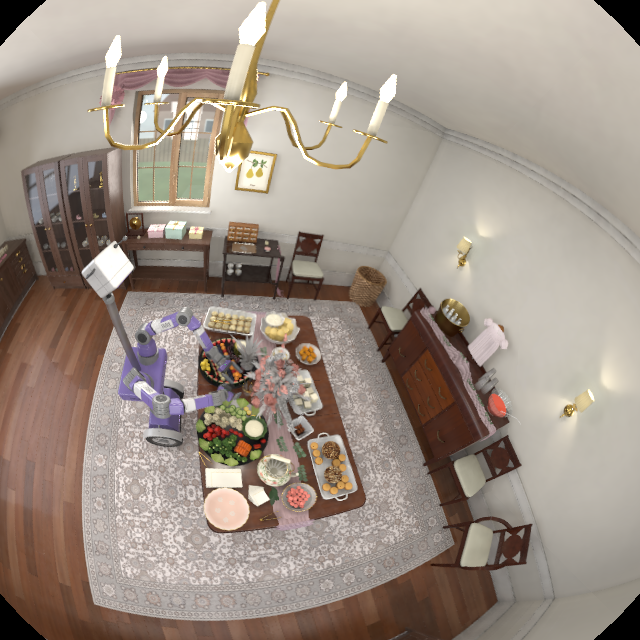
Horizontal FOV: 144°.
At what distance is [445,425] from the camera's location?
6.994 ft

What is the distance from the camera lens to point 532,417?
1652 mm

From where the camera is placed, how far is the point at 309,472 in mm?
1400

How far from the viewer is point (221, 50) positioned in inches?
50.36

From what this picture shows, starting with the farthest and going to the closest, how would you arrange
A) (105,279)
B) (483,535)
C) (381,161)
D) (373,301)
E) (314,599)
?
(373,301) → (381,161) → (483,535) → (314,599) → (105,279)

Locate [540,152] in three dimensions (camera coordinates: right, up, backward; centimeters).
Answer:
(171.1, 129.9, -111.8)

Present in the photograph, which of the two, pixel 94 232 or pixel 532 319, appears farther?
pixel 94 232

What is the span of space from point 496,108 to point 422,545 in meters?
3.681

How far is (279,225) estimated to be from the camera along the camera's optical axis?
3.239 meters

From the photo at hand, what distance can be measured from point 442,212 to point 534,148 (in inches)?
66.97

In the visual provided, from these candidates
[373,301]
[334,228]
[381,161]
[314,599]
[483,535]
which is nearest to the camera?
[314,599]

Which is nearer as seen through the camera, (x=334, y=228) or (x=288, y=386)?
(x=288, y=386)

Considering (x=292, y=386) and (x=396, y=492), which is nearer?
(x=292, y=386)

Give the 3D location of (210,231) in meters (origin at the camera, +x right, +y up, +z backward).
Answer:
(-1.421, 1.149, -2.950)

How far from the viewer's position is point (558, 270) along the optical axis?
1490 millimetres

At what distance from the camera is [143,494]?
1408mm

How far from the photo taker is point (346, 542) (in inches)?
64.04

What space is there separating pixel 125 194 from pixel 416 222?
3992 millimetres

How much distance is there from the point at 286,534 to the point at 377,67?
12.448 feet

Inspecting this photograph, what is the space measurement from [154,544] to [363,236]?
4445 millimetres

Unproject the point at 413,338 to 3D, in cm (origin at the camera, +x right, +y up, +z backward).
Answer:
(104.1, -20.6, -269.1)

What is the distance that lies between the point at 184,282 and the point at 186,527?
120.10 inches

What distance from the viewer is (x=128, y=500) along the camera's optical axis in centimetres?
130.7
